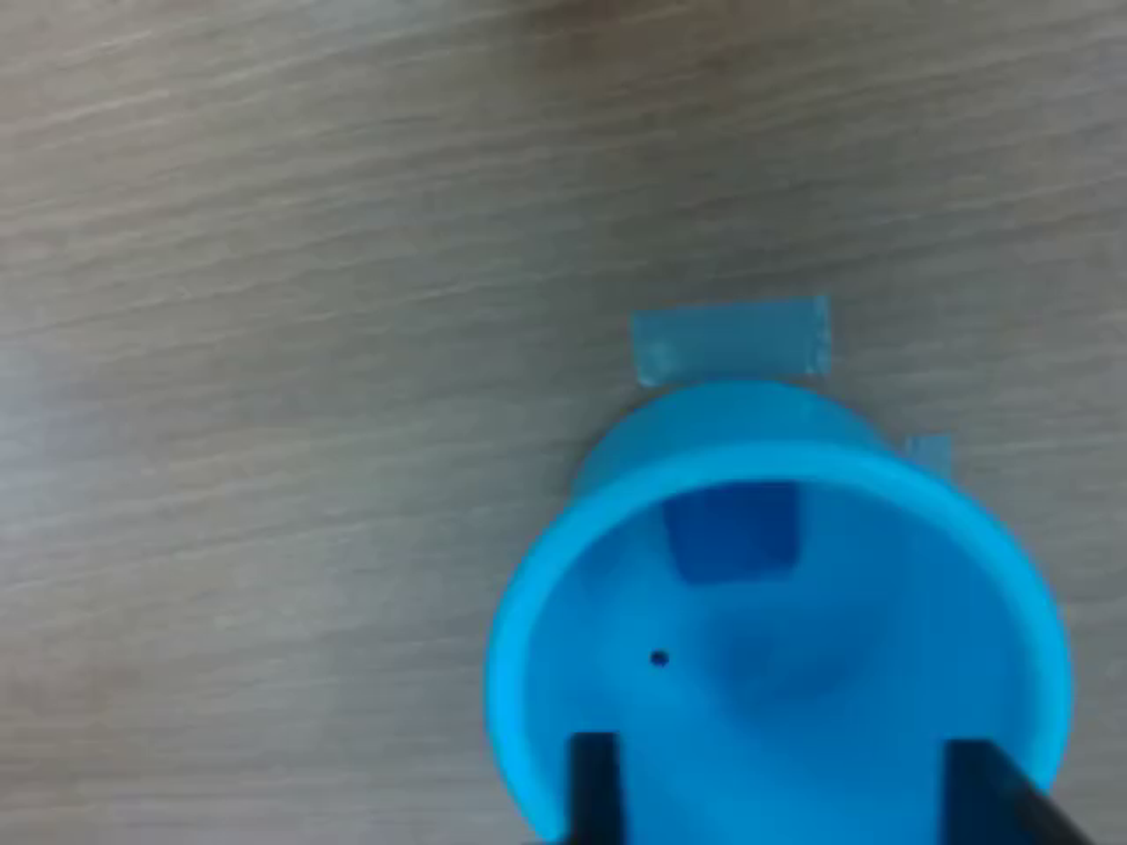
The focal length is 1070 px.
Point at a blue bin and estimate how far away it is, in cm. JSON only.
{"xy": [765, 599], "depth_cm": 25.9}
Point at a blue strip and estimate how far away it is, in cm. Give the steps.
Position in the image: (777, 338)
Endpoints: (635, 349), (830, 334)
Span in pixels = √((830 − 635)² + (349 − 334)²) = 196 px
True span ≈ 4.4 cm
Depth = focal length × true span ÷ span in pixels = 1070 × 4.4 ÷ 196 = 24.0 cm
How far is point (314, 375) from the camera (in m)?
0.26
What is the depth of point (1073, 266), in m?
0.23
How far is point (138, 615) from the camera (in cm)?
27.9
